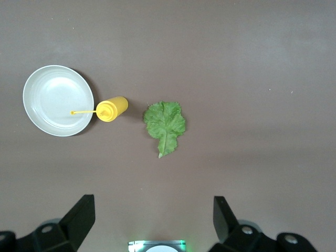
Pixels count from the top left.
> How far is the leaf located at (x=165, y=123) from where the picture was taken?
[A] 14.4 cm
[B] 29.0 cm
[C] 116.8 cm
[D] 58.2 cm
D
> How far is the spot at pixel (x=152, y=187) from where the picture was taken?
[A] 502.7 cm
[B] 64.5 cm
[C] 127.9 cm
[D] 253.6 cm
B
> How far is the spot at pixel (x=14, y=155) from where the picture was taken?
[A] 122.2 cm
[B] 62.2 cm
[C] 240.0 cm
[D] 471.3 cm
B
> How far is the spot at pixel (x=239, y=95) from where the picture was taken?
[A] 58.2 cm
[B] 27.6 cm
A
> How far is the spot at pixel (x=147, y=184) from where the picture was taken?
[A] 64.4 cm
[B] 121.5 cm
A
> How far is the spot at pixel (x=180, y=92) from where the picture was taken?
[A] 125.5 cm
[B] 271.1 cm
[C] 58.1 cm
C
